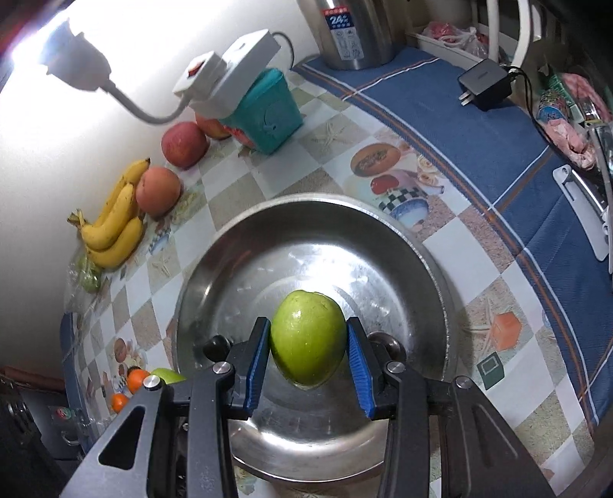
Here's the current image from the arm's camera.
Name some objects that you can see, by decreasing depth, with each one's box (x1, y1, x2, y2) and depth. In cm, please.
yellow banana bunch: [86, 217, 144, 269]; 29.6 cm
red apple: [195, 113, 231, 140]; 28.3 cm
yellow banana bunch: [93, 158, 151, 227]; 28.1 cm
red apple: [161, 121, 210, 169]; 28.0 cm
red apple: [136, 167, 181, 219]; 26.5 cm
teal plastic container: [220, 69, 303, 154]; 21.4 cm
stainless steel bowl: [173, 194, 457, 484]; 19.0 cm

